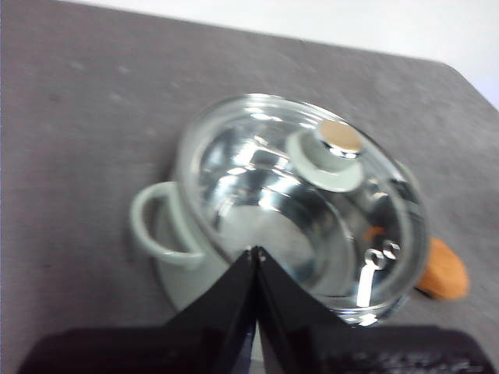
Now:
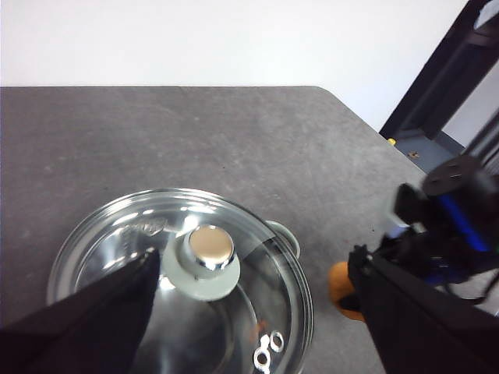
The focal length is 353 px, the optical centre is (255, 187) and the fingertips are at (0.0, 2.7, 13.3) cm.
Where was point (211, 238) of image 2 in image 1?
[341, 131]
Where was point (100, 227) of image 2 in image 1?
[231, 113]
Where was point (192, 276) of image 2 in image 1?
[313, 165]
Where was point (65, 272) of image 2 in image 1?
[197, 137]
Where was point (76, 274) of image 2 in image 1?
[205, 145]
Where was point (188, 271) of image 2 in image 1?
[310, 159]
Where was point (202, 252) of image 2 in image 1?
[330, 139]
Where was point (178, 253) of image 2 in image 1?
[303, 144]
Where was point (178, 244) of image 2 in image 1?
[304, 137]
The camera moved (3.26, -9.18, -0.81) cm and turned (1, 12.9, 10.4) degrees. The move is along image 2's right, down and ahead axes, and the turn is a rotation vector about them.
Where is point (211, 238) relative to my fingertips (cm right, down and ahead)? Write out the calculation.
Match in image 1: (341, 131)
Lens distortion: small
Without the rotation = (341, 131) rotated by (-1, -12.9, -10.4) degrees = (250, 132)
Parallax in y = 132 - 238 = -106 px
Pixels from centre = 132 - 187 = -55 px
Depth = (focal length * move down - pixels from centre * move ahead) / parallax = (353 * (-9.18) - (-55) * (-0.81)) / (-106) = (-3240.54 - 44.55) / (-106) = -3285.09 / (-106) = 31.0 cm
Right of the camera = (x - centre x) * depth / focal length = (211 - 255) * 31.0 / 353 = -3.9 cm
Down from the camera = (y - centre y) * depth / focal length = (238 - 187) * 31.0 / 353 = 4.5 cm
Offset = (right, down, depth) - fingertips = (-3.9, 4.5, 31.0) - (0.0, 2.7, 13.3) = (-3.9, 1.8, 17.7) cm
Is that point where the fingertips would close? no
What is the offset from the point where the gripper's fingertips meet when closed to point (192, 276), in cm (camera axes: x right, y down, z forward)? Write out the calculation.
Match in image 1: (313, 165)
Lens distortion: small
Without the rotation = (313, 165) rotated by (-1, -12.9, -10.4) degrees = (229, 169)
Parallax in y = 169 - 276 = -107 px
Pixels from centre = 169 - 187 = -18 px
Depth = (focal length * move down - pixels from centre * move ahead) / parallax = (353 * (-9.18) - (-18) * (-0.81)) / (-107) = (-3240.54 - 14.58) / (-107) = -3255.12 / (-107) = 30.4 cm
Right of the camera = (x - centre x) * depth / focal length = (192 - 255) * 30.4 / 353 = -5.4 cm
Down from the camera = (y - centre y) * depth / focal length = (276 - 187) * 30.4 / 353 = 7.7 cm
Offset = (right, down, depth) - fingertips = (-5.4, 7.7, 30.4) - (0.0, 2.7, 13.3) = (-5.4, 5.0, 17.1) cm
Is that point where the fingertips would close? no
